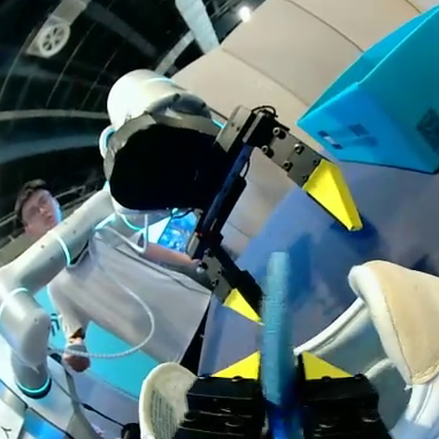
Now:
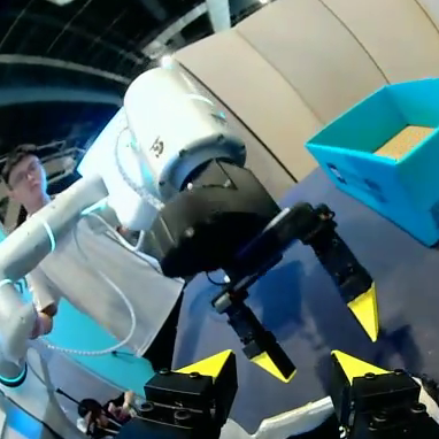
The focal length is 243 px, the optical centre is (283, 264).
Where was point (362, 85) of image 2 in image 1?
hidden
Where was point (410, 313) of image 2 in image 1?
[425, 242]
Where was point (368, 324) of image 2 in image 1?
[336, 209]
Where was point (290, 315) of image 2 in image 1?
[301, 284]
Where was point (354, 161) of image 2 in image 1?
[332, 110]
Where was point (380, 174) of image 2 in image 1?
[354, 106]
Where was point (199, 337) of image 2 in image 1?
[221, 336]
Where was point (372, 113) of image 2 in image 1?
[355, 80]
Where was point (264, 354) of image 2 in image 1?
[235, 292]
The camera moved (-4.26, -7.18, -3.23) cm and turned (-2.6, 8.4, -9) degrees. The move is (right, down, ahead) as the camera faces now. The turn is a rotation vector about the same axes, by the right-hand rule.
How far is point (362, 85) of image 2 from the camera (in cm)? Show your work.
Match in image 1: hidden, so can't triangulate
Depth by eye ~ 166.7 cm
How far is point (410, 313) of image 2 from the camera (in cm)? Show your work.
Match in image 1: (425, 242)
Lens distortion: too large to triangulate
Depth by eye ~ 26.5 cm
